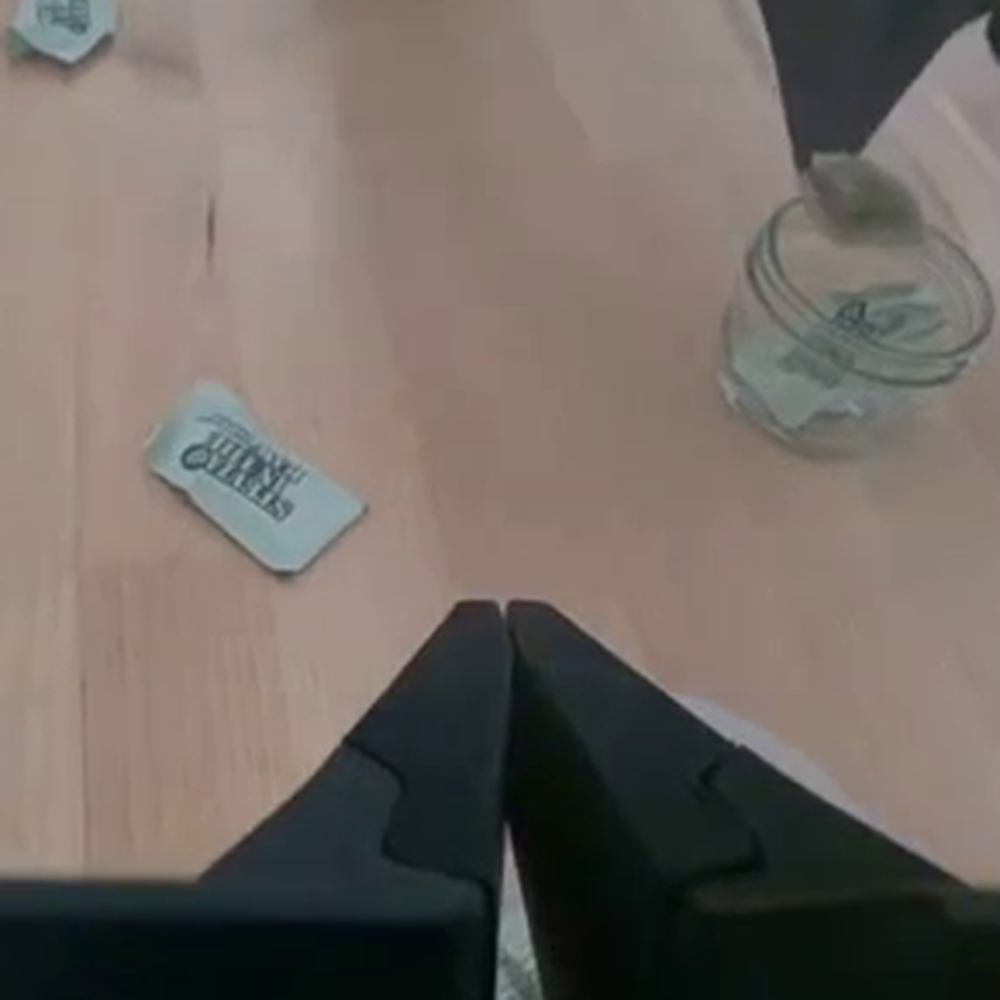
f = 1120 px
A gripper closing on the light green Stevia packet located at [277, 505] needs an opening of about 3 centimetres.
Width-wise, the jar located at [860, 315] comes in at 7 centimetres.
The jar located at [860, 315] lies at roughly 33 centimetres from the camera.
The distance from the camera to the light green Stevia packet located at [277, 505] comes out to 29 centimetres.
The length of the light green Stevia packet located at [277, 505] is about 6 centimetres.
